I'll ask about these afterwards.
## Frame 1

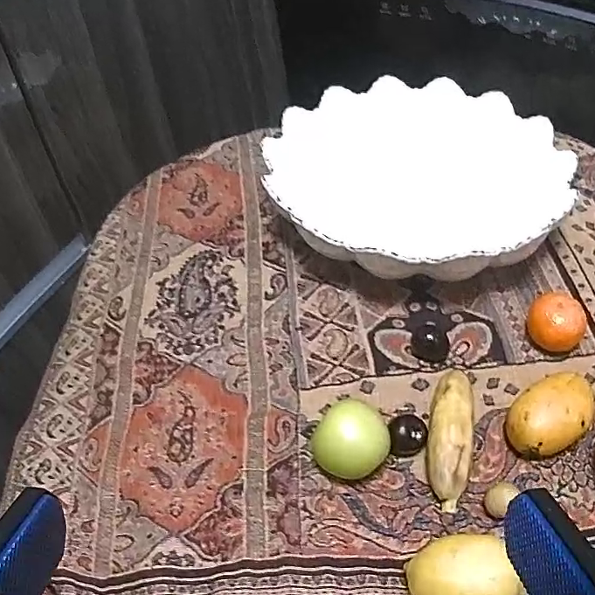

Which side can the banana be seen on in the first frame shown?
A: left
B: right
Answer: B
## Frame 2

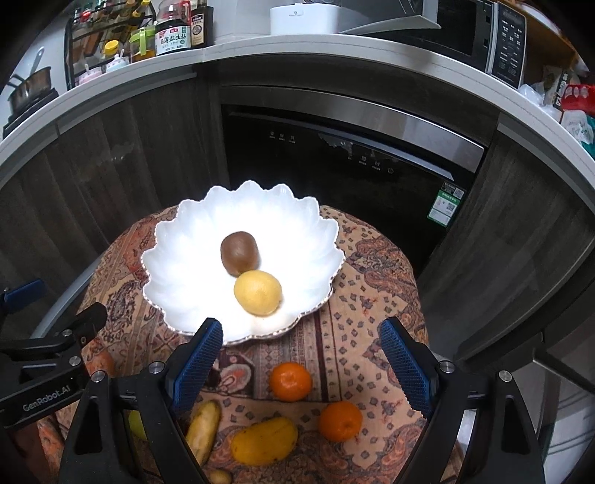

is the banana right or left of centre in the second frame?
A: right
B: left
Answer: B
